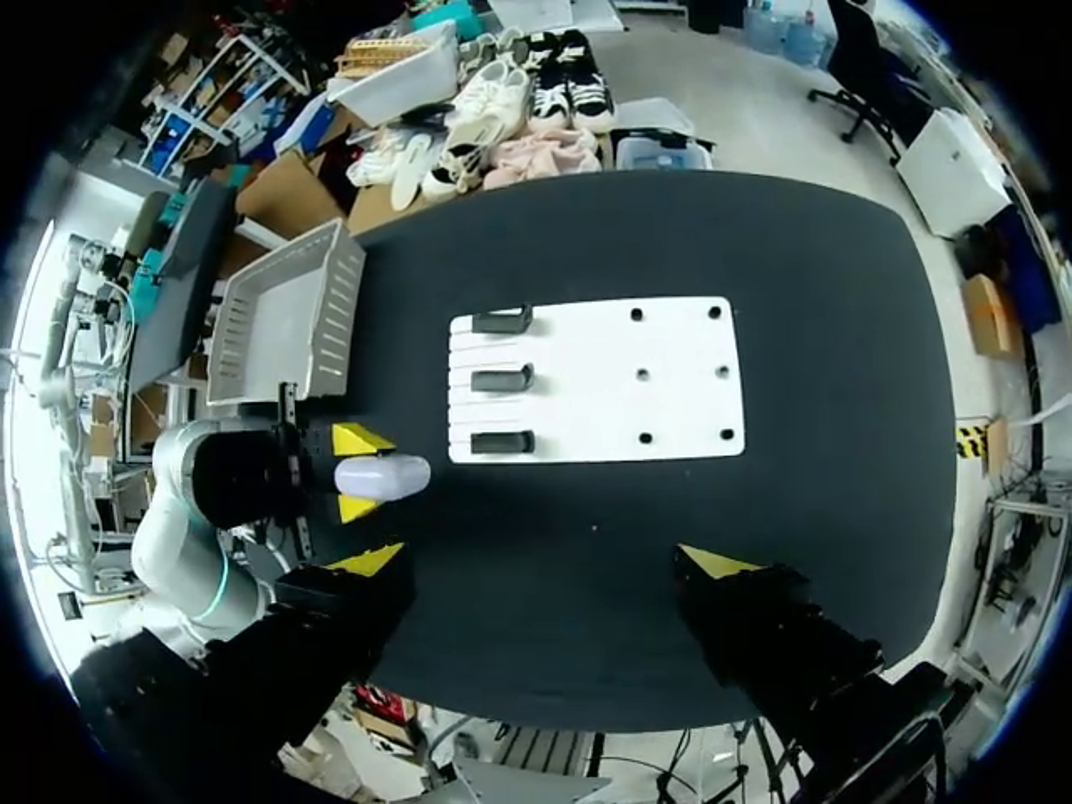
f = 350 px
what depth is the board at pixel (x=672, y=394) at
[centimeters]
32.0cm
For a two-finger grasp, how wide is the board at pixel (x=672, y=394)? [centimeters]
15.9cm
